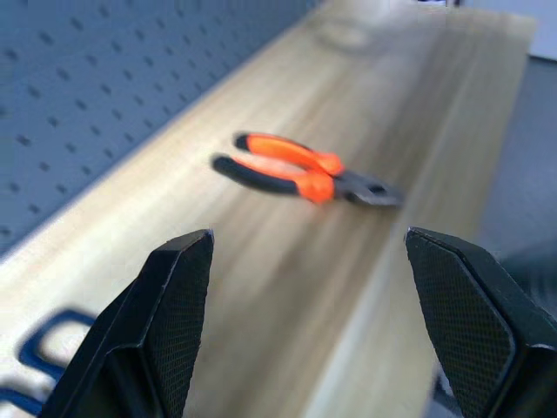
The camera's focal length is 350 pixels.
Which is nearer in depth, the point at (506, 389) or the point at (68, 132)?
I'd say the point at (506, 389).

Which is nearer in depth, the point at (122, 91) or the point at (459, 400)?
I'd say the point at (459, 400).

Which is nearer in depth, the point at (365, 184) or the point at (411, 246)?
I'd say the point at (411, 246).

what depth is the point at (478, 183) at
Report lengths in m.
0.271 m.

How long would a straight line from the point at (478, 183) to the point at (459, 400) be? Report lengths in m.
Somewhere around 0.241 m.

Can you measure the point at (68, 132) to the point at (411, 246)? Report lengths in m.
Looks like 0.274 m.

